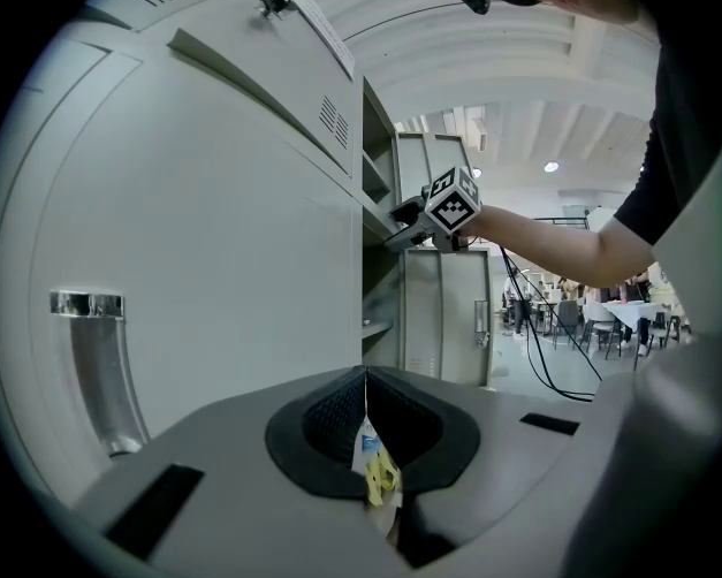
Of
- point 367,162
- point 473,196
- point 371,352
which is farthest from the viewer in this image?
point 371,352

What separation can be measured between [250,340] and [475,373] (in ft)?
1.848

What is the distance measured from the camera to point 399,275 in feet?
1.634

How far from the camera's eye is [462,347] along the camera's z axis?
17.36 inches

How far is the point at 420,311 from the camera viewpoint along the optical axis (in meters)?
0.470

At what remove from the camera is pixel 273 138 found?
117mm

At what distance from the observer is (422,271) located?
472 mm

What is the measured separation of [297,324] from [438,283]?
417mm

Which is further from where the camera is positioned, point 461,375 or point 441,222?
point 461,375

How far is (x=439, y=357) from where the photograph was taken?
1.478ft

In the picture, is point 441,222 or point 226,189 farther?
point 441,222

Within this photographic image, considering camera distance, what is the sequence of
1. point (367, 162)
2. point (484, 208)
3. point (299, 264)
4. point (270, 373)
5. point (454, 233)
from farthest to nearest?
point (367, 162), point (454, 233), point (484, 208), point (299, 264), point (270, 373)

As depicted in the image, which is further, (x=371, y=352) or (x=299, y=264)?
(x=371, y=352)

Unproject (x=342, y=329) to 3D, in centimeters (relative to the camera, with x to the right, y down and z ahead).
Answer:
(-2.2, 5.0, 20.8)

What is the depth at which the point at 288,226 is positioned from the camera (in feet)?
0.463

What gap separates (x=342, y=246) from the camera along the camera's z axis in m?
0.212

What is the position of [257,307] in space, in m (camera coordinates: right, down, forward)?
(-0.076, 0.014, 0.117)

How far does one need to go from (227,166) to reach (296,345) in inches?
6.01

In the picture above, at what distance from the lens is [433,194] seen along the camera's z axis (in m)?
0.250

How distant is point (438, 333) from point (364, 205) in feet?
1.268

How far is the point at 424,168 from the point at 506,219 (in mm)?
373

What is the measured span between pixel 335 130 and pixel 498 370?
1.482 m

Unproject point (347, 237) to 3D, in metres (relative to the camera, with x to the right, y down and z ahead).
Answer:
(-0.018, -0.067, 0.220)
